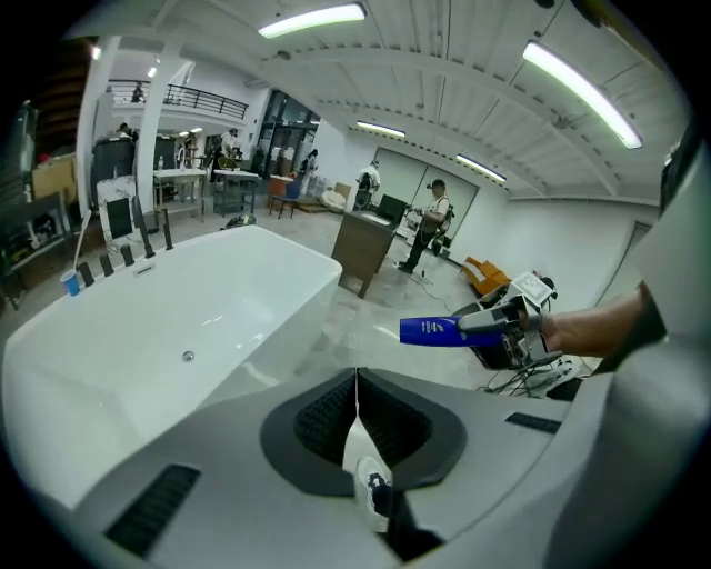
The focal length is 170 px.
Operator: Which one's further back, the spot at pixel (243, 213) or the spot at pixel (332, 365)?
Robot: The spot at pixel (243, 213)
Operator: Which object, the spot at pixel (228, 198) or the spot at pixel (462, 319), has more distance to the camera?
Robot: The spot at pixel (228, 198)
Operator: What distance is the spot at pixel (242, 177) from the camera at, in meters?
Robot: 2.26 m
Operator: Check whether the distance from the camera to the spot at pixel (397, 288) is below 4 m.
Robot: Yes
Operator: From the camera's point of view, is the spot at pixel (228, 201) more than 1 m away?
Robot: Yes
